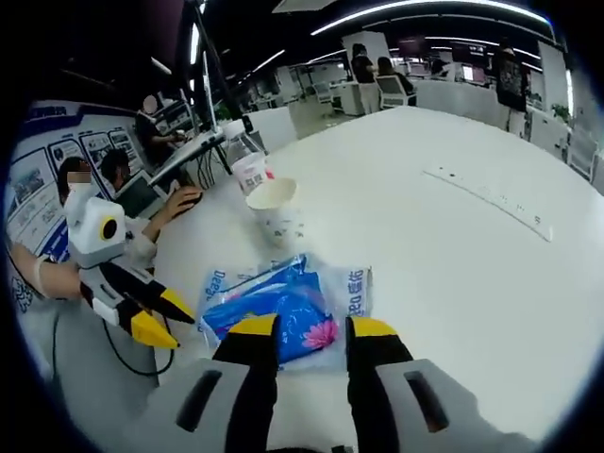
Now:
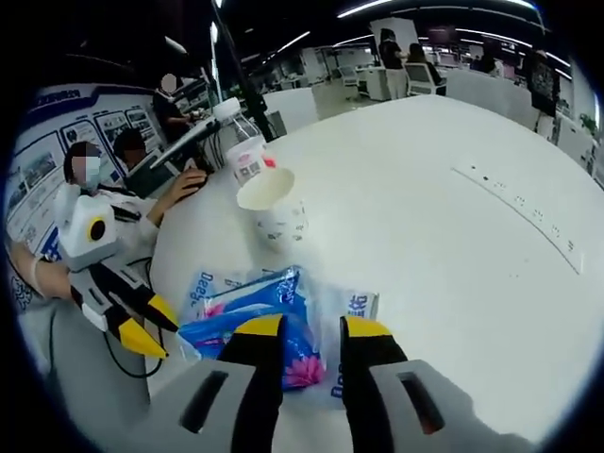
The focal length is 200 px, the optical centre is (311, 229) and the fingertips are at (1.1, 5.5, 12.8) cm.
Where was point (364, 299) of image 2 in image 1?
[360, 273]
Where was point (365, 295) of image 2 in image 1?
[361, 270]
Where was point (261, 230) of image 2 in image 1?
[268, 229]
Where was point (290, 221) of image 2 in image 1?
[294, 218]
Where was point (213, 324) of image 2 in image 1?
[232, 308]
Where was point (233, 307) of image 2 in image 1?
[249, 293]
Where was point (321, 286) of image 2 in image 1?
[324, 268]
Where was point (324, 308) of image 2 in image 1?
[329, 284]
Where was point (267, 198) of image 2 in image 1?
[276, 200]
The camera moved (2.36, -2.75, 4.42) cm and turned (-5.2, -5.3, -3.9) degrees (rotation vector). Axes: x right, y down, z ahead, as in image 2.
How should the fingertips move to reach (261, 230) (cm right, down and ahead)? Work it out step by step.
Same point in image 1: (268, 229)
Lens distortion: small
Without the rotation = (268, 229) rotated by (5.2, 5.3, 3.9) degrees = (288, 209)
Disparity in x = 288 - 261 = 27 px
Pixels from centre = 288 - 311 = -23 px
Depth = (focal length * move right - pixels from centre * move ahead) / disparity = (200 * 2.36 - (-23) * 4.42) / 27 = (472 - (-101.66)) / 27 = 573.66 / 27 = 21.2 cm
Right of the camera = (x - centre x) * depth / focal length = (261 - 311) * 21.2 / 200 = -5.3 cm
Down from the camera = (y - centre y) * depth / focal length = (230 - 229) * 21.2 / 200 = 0.1 cm
Offset = (right, down, depth) - fingertips = (-5.3, 0.1, 21.2) - (1.1, 5.5, 12.8) = (-6.4, -5.4, 8.4) cm
Between the fingers? no
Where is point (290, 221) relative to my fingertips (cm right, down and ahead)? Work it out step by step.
Same point in image 1: (294, 218)
Lens distortion: small
Without the rotation = (294, 218) rotated by (5.2, 5.3, 3.9) degrees = (314, 199)
Disparity in x = 314 - 290 = 24 px
Pixels from centre = 314 - 311 = 3 px
Depth = (focal length * move right - pixels from centre * move ahead) / disparity = (200 * 2.36 - 3 * 4.42) / 24 = (472 - 13.26) / 24 = 458.74 / 24 = 19.1 cm
Right of the camera = (x - centre x) * depth / focal length = (290 - 311) * 19.1 / 200 = -2.0 cm
Down from the camera = (y - centre y) * depth / focal length = (221 - 229) * 19.1 / 200 = -0.8 cm
Offset = (right, down, depth) - fingertips = (-2.0, -0.8, 19.1) - (1.1, 5.5, 12.8) = (-3.1, -6.3, 6.3) cm
Between the fingers? no
